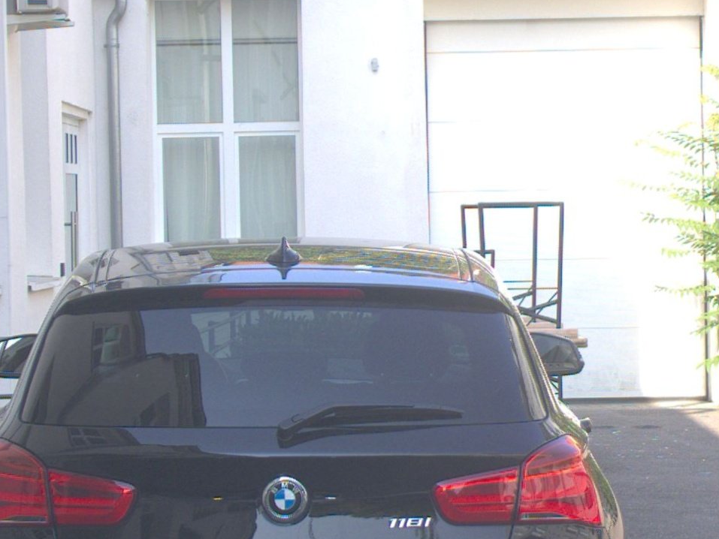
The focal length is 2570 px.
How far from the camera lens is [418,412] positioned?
6.02 metres

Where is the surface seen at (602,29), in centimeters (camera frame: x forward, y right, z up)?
(2263, 213, 210)

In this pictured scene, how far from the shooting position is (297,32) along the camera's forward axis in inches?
889

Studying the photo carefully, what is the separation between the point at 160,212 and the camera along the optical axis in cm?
2204

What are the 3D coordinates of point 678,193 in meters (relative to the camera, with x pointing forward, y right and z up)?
(22.66, 2.81, 0.67)

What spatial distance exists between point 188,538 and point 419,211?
633 inches

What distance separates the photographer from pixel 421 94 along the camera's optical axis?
22.0m

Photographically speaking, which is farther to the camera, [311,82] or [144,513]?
[311,82]

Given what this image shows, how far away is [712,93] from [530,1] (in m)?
1.81

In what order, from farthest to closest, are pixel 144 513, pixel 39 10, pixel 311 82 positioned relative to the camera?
1. pixel 311 82
2. pixel 39 10
3. pixel 144 513

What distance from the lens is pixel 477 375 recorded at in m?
6.05

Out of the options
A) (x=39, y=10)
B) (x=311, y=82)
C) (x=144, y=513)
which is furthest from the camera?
(x=311, y=82)

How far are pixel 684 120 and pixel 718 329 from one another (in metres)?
1.85

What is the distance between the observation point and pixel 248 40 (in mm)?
22377

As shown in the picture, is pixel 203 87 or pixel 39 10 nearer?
pixel 39 10

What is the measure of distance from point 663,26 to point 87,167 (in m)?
5.78

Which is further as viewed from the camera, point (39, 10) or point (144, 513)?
point (39, 10)

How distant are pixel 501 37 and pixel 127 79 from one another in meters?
3.32

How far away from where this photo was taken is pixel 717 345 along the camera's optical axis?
22.7 m

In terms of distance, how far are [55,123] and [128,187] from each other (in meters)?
3.27

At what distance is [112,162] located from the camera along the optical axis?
2168 centimetres

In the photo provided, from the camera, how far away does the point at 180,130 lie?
22399 millimetres

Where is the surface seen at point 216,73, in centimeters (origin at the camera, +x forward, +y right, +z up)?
(2268, -126, 171)
